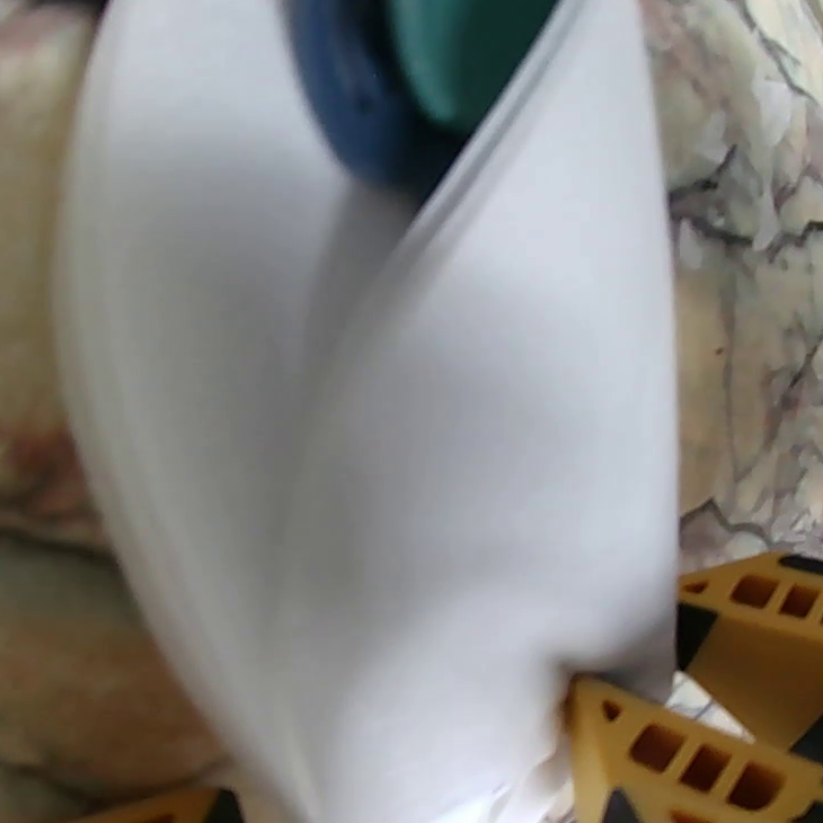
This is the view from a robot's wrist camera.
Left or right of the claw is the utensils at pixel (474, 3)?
Relative to the end effector, the utensils at pixel (474, 3) falls on the right.
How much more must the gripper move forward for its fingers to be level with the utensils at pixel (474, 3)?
Only counting the approach direction, the utensils at pixel (474, 3) is forward of the fingertip plane by 0.031 m.
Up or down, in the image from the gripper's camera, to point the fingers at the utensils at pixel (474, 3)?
Seen from the hand camera, aiming at the utensils at pixel (474, 3) calls for a shift up.
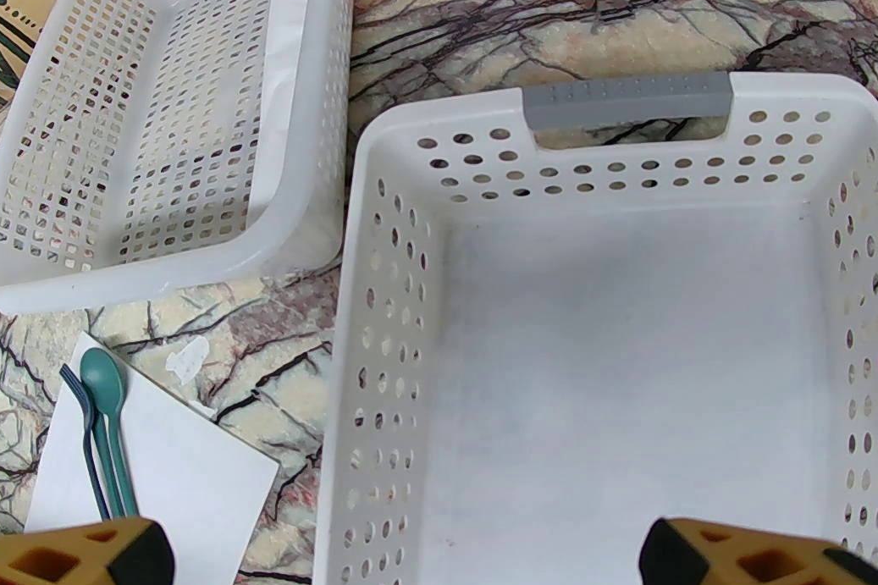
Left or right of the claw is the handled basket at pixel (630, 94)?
Relative to the end effector, the handled basket at pixel (630, 94) falls on the right.
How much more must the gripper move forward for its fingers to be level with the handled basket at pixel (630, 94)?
Only counting the approach direction, the handled basket at pixel (630, 94) is forward of the fingertip plane by 0.130 m.
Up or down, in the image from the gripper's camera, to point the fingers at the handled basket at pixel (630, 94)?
Seen from the hand camera, aiming at the handled basket at pixel (630, 94) calls for a shift up.
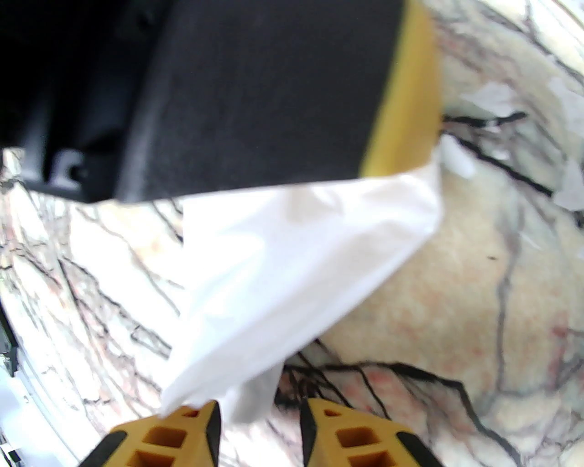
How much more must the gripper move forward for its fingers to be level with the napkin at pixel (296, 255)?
Only counting the approach direction, the napkin at pixel (296, 255) is forward of the fingertip plane by 0.013 m.
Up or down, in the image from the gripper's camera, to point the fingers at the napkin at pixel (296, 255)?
Seen from the hand camera, aiming at the napkin at pixel (296, 255) calls for a shift up.
